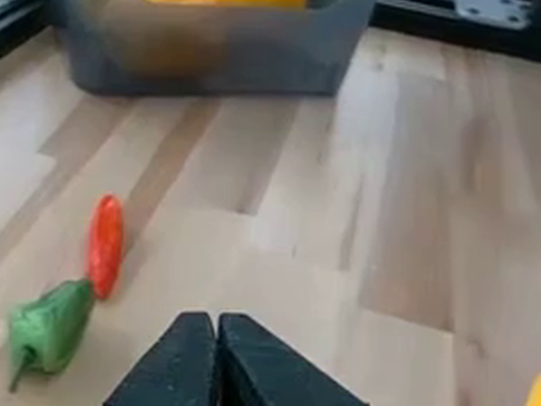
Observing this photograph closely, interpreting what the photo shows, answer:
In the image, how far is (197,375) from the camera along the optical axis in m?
0.08

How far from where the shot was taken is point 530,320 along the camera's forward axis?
1.069 ft

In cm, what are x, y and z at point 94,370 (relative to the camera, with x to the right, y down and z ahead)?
(-6.1, 5.8, 24.7)

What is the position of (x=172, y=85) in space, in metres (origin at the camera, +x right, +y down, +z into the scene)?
(-0.060, -0.070, 0.441)

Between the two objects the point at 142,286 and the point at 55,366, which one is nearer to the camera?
the point at 55,366

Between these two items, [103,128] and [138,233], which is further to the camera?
[103,128]

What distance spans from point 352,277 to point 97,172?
133 mm

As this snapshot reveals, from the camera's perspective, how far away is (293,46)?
1.497 feet

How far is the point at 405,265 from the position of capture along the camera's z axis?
341 millimetres

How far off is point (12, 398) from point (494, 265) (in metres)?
0.23

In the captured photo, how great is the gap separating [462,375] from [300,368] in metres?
0.22

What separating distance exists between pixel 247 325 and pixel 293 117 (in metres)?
0.36

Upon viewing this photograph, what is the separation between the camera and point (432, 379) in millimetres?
281

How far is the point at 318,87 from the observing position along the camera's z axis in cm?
48.2

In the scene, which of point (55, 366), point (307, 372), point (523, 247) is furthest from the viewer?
point (523, 247)

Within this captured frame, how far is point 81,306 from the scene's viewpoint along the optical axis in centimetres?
24.8

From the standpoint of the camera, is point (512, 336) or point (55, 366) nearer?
point (55, 366)

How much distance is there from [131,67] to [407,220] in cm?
17.8

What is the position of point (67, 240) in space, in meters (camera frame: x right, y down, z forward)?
(-0.087, 0.016, 0.306)

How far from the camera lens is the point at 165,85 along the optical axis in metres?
0.44

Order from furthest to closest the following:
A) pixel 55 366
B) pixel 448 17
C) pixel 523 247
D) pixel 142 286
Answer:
pixel 448 17, pixel 523 247, pixel 142 286, pixel 55 366

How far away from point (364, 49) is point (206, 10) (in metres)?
0.19

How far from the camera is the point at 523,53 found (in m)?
0.62
